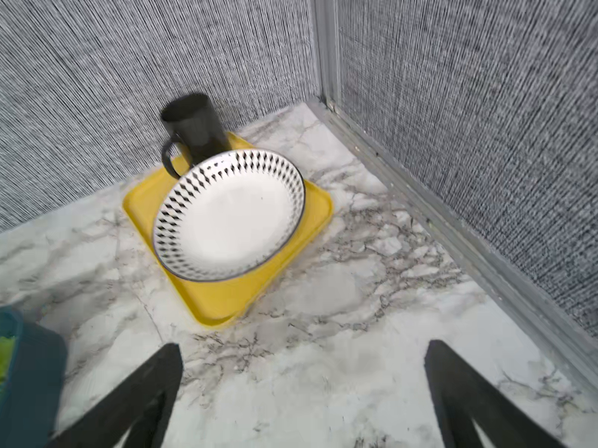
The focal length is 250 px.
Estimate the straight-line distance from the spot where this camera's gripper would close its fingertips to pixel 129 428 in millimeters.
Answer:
55

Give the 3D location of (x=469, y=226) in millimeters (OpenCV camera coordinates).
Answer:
(224, 2, 327)

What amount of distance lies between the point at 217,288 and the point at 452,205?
342 mm

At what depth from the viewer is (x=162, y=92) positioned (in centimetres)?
43.2

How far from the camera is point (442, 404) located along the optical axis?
8.8 centimetres

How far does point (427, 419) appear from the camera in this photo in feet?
0.70

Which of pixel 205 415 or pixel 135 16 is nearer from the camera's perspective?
pixel 205 415

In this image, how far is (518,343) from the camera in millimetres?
232

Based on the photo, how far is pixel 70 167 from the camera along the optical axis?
18.11 inches

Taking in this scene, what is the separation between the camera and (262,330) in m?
0.28

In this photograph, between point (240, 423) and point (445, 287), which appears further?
point (445, 287)

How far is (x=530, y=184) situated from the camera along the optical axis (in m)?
0.26

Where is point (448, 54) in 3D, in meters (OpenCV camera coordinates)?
(0.178, -0.188, 0.291)

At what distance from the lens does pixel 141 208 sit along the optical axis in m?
0.41

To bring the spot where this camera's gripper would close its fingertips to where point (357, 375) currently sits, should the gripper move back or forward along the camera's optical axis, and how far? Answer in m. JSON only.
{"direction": "forward", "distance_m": 0.142}

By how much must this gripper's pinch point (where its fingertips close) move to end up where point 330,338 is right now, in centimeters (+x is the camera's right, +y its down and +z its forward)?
(3.1, 6.1, 16.4)

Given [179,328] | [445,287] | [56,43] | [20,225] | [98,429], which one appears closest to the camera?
[98,429]

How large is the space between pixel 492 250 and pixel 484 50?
0.21m

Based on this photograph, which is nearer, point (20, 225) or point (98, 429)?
point (98, 429)

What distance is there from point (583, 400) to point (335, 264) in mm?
228

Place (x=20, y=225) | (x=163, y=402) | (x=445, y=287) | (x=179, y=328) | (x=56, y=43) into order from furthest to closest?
1. (x=20, y=225)
2. (x=56, y=43)
3. (x=179, y=328)
4. (x=445, y=287)
5. (x=163, y=402)

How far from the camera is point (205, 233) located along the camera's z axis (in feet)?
1.17

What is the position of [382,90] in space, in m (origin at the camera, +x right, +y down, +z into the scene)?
(0.138, -0.207, 0.409)

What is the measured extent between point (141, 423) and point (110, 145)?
0.52m

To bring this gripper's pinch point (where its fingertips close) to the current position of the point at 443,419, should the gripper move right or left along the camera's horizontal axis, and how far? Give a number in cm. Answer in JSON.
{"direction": "right", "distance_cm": 4.8}

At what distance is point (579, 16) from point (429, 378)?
275 millimetres

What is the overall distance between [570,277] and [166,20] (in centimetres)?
59.6
